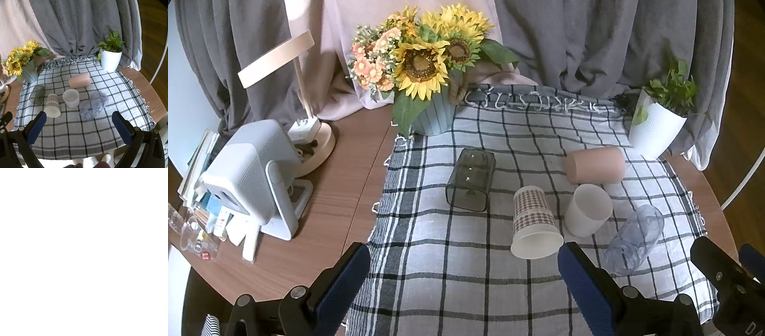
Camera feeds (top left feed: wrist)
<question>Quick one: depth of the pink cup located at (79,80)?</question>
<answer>I'd estimate 40.3 cm.</answer>
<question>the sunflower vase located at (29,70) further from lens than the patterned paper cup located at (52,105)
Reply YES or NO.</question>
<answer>YES</answer>
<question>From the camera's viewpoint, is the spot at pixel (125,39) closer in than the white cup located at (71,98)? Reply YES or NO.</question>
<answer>NO</answer>
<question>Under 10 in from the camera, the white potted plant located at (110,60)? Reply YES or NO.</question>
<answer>NO</answer>
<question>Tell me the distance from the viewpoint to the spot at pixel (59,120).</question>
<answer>About 31.2 cm.</answer>
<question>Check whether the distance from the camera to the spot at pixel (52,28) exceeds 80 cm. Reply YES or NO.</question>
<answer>NO</answer>
